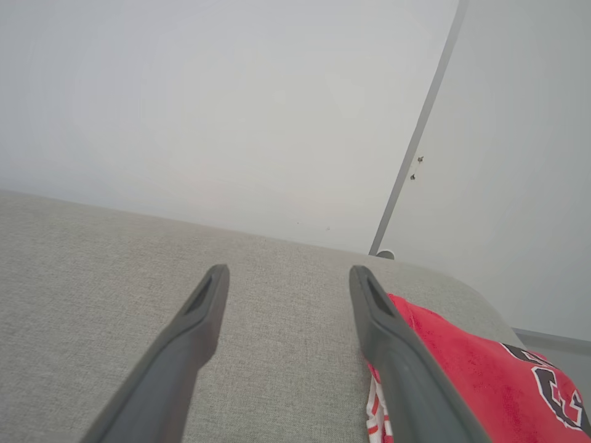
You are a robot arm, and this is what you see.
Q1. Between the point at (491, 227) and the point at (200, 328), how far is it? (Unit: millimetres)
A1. 804 millimetres.

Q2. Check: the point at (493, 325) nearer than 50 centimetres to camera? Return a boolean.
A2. True

